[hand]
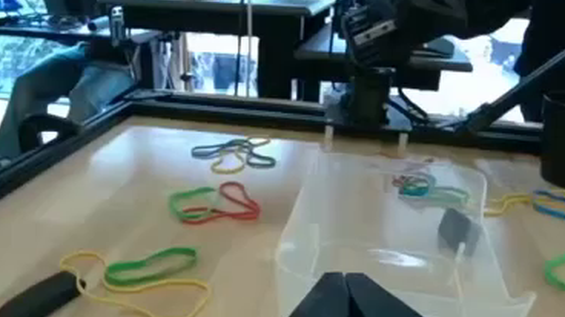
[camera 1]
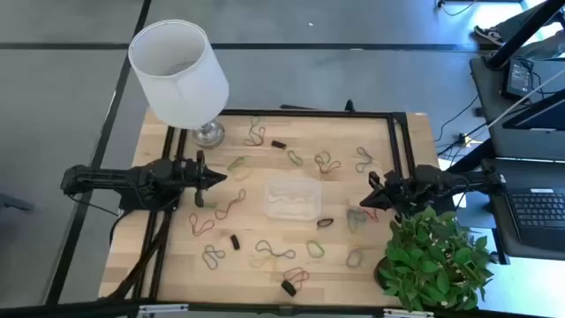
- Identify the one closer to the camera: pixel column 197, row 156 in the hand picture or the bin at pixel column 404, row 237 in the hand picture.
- the bin at pixel column 404, row 237 in the hand picture
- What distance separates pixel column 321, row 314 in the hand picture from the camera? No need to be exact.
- about 80 millimeters
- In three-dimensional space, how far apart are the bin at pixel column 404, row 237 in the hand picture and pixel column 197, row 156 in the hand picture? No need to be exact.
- about 291 millimeters
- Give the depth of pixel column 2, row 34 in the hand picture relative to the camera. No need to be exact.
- about 2023 millimeters
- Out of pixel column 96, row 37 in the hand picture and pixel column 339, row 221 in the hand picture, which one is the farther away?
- pixel column 96, row 37 in the hand picture
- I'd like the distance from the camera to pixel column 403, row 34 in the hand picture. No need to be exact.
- about 538 millimeters
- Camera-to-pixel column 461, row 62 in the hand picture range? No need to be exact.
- about 845 millimeters
